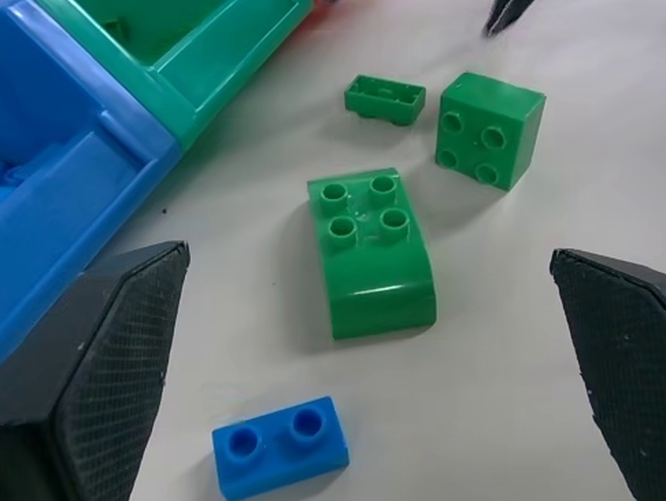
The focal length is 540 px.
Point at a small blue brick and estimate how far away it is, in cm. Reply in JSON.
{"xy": [281, 448], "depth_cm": 13.1}
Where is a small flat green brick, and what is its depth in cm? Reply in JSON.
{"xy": [383, 98], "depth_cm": 23.4}
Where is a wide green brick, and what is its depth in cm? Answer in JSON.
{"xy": [372, 251], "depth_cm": 16.3}
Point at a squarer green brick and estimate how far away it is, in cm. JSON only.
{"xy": [488, 126], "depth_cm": 19.0}
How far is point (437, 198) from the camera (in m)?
0.206
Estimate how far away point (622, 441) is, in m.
0.078
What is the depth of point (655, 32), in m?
0.271
